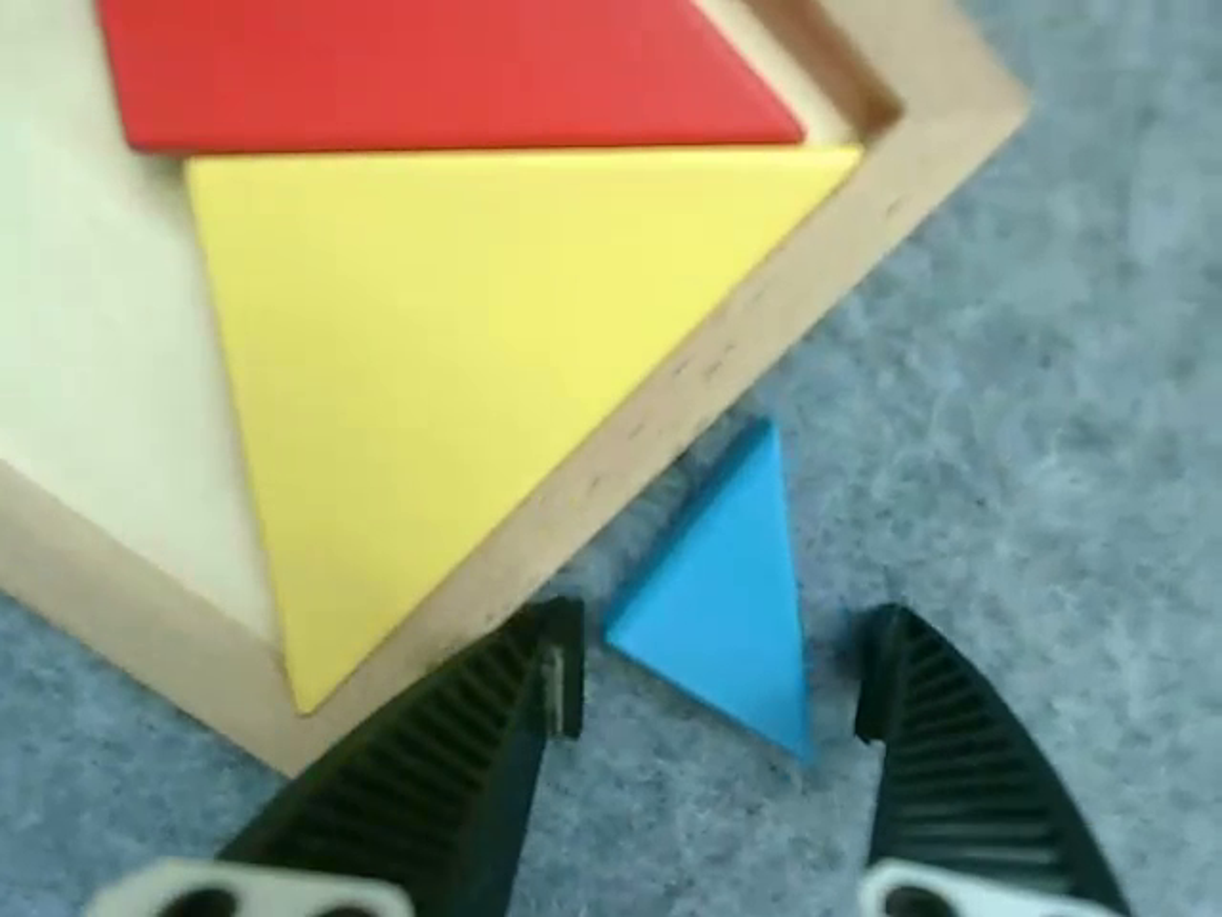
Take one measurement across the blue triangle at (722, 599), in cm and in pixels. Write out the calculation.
Real size ~ 2.3 cm
Opposite edges: (609, 613), (796, 590)
Apparent size = sqrt((796 - 609)**2 + (613 - 590)**2) = 188 px
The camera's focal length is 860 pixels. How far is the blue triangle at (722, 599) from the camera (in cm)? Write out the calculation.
Distance = focal length * real size / apparent size = 860 * 2.3 / 188 = 10.5 cm
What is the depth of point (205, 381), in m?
0.099
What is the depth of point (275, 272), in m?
0.089
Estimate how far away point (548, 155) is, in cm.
8.5
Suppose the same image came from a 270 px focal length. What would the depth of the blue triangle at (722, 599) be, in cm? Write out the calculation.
Distance = focal length * real size / apparent size = 270 * 2.3 / 188 = 3.3 cm
